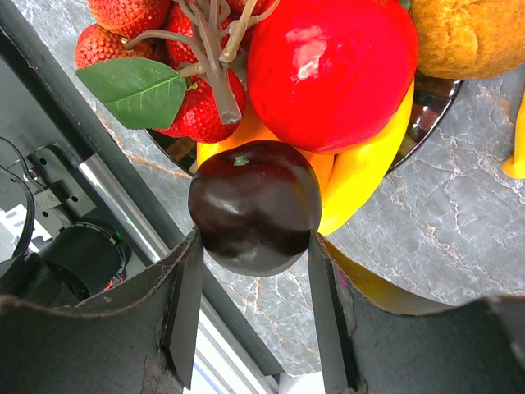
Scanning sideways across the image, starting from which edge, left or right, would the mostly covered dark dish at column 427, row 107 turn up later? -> left
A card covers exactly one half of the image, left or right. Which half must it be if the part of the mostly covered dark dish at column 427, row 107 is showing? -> left
